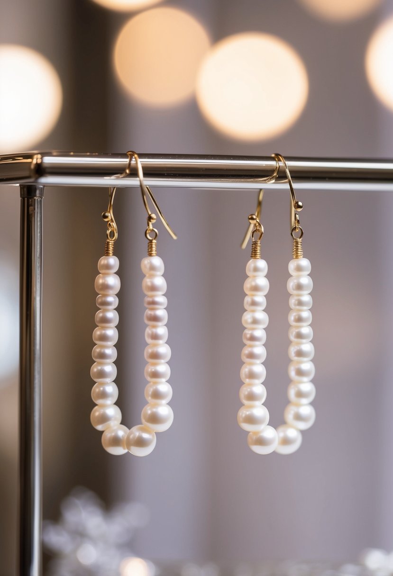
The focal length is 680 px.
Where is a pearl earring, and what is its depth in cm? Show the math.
Pixel: (152, 336)
Edge pixels: (130, 451), (134, 154)
Size in the image = √((134 - 130)² + (451 - 154)²) = 297 px
Real size ≈ 5.5 cm
Depth = focal length · real size / size in the image = 680 · 5.5 / 297 = 12.6 cm
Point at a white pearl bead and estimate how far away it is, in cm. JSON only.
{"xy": [299, 416], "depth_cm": 13.2}
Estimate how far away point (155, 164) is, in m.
0.12
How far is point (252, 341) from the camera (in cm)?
12.9
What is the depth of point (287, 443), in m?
0.13
